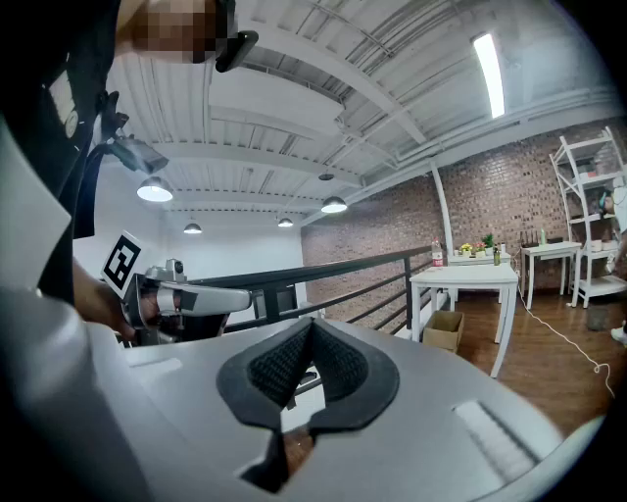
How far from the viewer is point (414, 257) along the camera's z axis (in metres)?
2.756

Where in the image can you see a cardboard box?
(447, 329)

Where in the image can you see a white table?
(470, 276)
